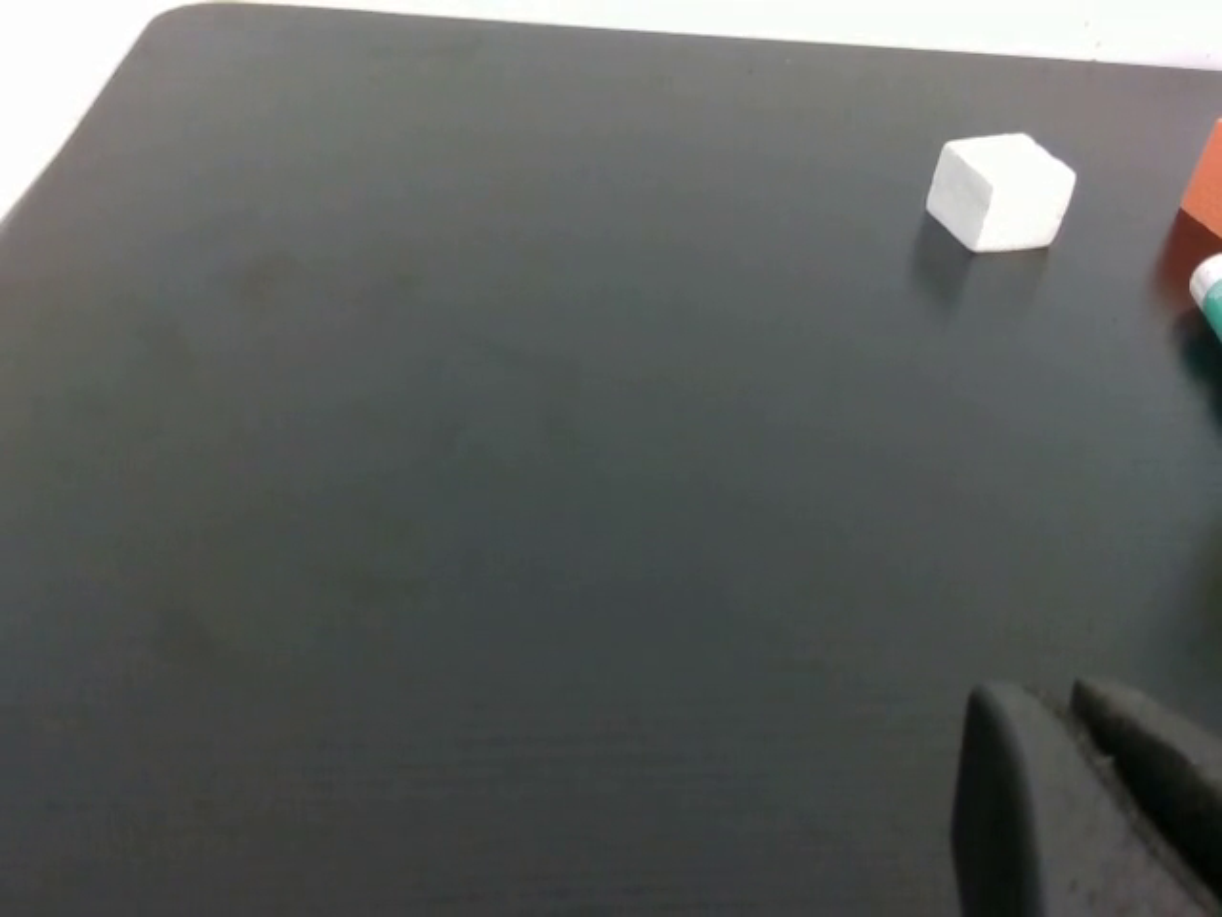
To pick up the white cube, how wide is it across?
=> 0.049 m
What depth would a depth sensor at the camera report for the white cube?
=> 0.399 m
